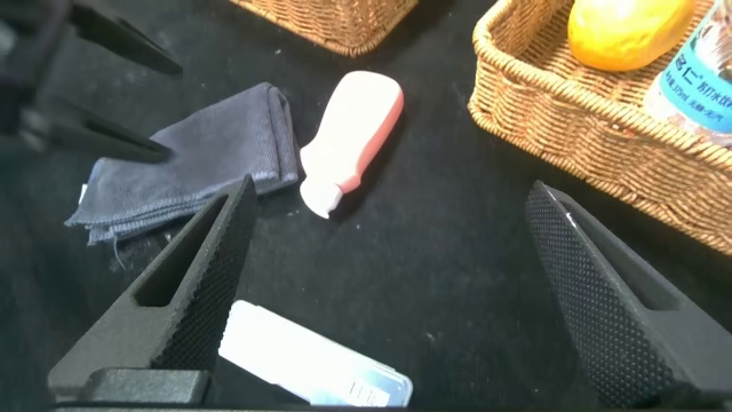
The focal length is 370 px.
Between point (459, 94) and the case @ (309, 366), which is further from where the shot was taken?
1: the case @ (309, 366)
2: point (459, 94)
2
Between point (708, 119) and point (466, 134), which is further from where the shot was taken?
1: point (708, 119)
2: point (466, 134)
2
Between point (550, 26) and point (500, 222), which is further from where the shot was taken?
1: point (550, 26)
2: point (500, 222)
1
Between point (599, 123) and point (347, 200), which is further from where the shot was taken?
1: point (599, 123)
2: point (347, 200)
2
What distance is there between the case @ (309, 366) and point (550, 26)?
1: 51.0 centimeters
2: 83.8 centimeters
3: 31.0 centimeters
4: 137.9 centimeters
3
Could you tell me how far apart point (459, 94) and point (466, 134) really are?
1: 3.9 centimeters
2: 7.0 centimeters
1
